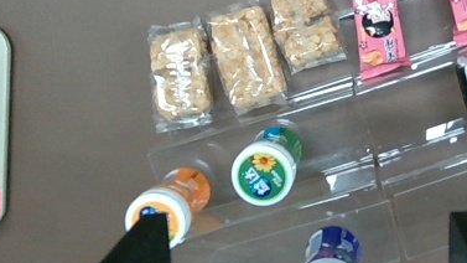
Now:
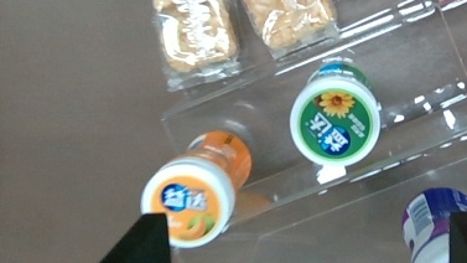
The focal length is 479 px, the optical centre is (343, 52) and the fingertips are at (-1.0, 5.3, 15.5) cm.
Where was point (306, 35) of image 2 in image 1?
[262, 100]
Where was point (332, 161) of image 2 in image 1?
[258, 201]
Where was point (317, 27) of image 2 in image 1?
[270, 95]
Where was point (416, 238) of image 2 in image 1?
[306, 260]
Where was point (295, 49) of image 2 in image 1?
[253, 108]
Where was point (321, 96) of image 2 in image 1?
[253, 156]
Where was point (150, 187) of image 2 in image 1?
[132, 207]
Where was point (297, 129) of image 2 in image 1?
[236, 177]
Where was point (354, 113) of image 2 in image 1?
[275, 170]
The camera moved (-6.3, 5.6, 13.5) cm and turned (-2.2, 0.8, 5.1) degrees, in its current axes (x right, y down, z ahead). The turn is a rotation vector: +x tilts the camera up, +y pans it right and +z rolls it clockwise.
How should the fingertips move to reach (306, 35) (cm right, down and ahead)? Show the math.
Same point in image 1: (262, 100)
Lens distortion: small
Corrected for the turn = (262, 100) rotated by (2.2, -0.8, -5.1) degrees = (259, 89)
Parallax in y = 89 - 35 = 54 px
Pixels from centre = 89 - 52 = 37 px
Depth = (focal length · move down - pixels from centre · move ahead) / parallax = (479 · 5.6 - 37 · 13.5) / 54 = (2682.4 - 499.5) / 54 = 2182.9 / 54 = 40.4 cm
Right of the camera = (x - centre x) · depth / focal length = (306 - 343) · 40.4 / 479 = -3.1 cm
Down from the camera = (y - centre y) · depth / focal length = (35 - 52) · 40.4 / 479 = -1.4 cm
Offset = (right, down, depth) - fingertips = (-3.1, -1.4, 40.4) - (-1.0, 5.3, 15.5) = (-2.1, -6.7, 24.9) cm
Between the fingers? no
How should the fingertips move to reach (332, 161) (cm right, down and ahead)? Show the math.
Same point in image 1: (258, 201)
Lens distortion: small
Corrected for the turn = (258, 201) rotated by (2.2, -0.8, -5.1) degrees = (265, 189)
Parallax in x = 265 - 332 = -67 px
Pixels from centre = 265 - 343 = -78 px
Depth = (focal length · move right - pixels from centre · move ahead) / parallax = (479 · (-6.3) - (-78) · 13.5) / (-67) = (-3017.7 - (-1053)) / (-67) = -1964.7 / (-67) = 29.3 cm
Right of the camera = (x - centre x) · depth / focal length = (332 - 343) · 29.3 / 479 = -0.7 cm
Down from the camera = (y - centre y) · depth / focal length = (161 - 52) · 29.3 / 479 = 6.7 cm
Offset = (right, down, depth) - fingertips = (-0.7, 6.7, 29.3) - (-1.0, 5.3, 15.5) = (0.3, 1.4, 13.8) cm
Between the fingers? no
